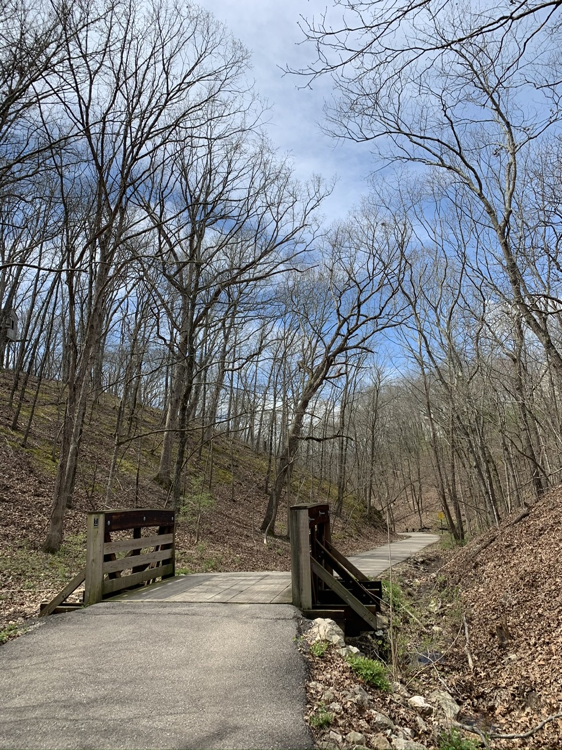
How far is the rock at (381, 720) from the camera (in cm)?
336.9
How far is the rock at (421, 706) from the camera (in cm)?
423.0
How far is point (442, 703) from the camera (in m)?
4.64
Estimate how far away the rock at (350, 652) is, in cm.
462.3
